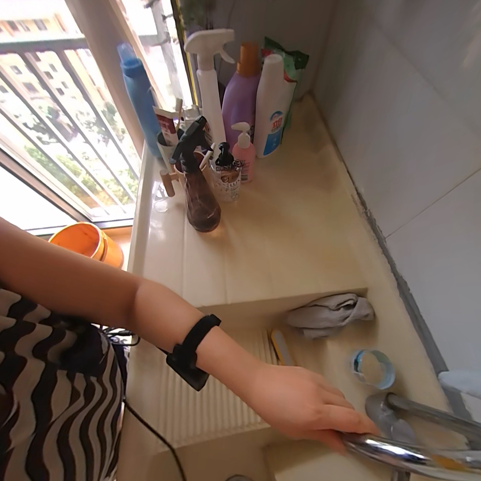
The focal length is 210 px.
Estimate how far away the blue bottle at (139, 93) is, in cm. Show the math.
Endpoints: (126, 43), (158, 158)
Real size: about 30.5 cm
Size in pixels = sqrt((158 - 126)^2 + (158 - 43)^2) = 119 px
Depth = focal length * real size / size in pixels = 210 * 30.5 / 119 = 53.8 cm
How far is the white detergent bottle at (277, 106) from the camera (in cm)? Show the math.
Endpoints: (282, 56), (260, 158)
Real size: about 28.0 cm
Size in pixels = sqrt((282 - 260)^2 + (158 - 56)^2) = 104 px
Depth = focal length * real size / size in pixels = 210 * 28.0 / 104 = 56.5 cm
